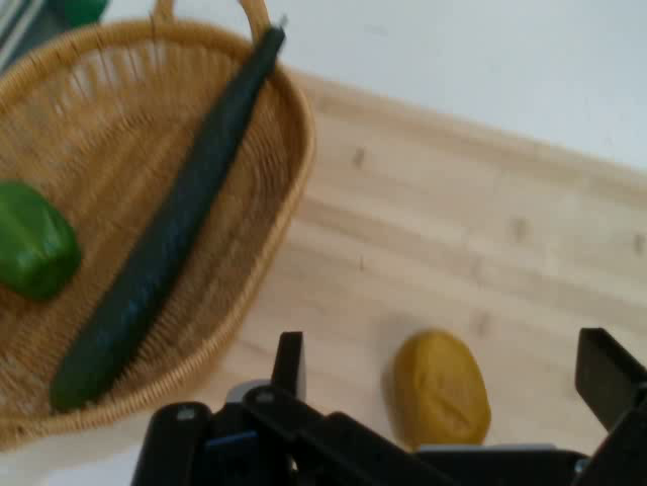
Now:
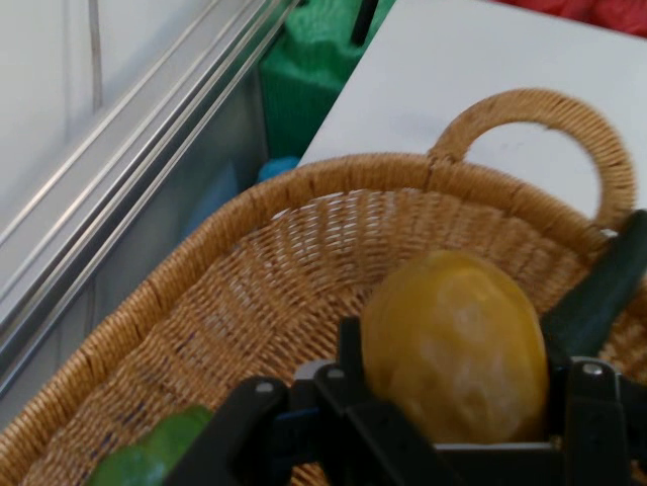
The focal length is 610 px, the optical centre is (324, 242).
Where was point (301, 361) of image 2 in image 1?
[91, 167]
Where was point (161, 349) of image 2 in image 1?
out of view
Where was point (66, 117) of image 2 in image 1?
out of view
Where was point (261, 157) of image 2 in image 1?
hidden
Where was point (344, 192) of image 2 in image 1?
[99, 50]
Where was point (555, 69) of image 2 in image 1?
out of view
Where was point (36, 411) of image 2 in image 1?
out of view
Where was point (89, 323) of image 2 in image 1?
out of view
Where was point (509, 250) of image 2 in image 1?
[218, 75]
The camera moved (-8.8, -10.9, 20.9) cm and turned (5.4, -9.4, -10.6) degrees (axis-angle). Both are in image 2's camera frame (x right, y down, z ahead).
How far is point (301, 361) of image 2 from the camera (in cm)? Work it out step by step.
Same point in image 1: (91, 167)
Lens distortion: small
With the camera's turn undone = (91, 167) rotated by (-5.4, 9.4, 10.6) degrees = (212, 196)
Shift in y = 196 − 361 = -165 px
Pixels from centre = 196 − 242 = -46 px
Depth = (focal length × move down − pixels from centre × move ahead) / shift = (610 × (-10.9) − (-46) × 20.9) / (-165) = (-6649 − (-961.4)) / (-165) = -5687.6 / (-165) = 34.5 cm
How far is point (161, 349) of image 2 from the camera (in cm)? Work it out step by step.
Same point in image 1: out of view, so can't triangulate
Depth ≈ 31.8 cm
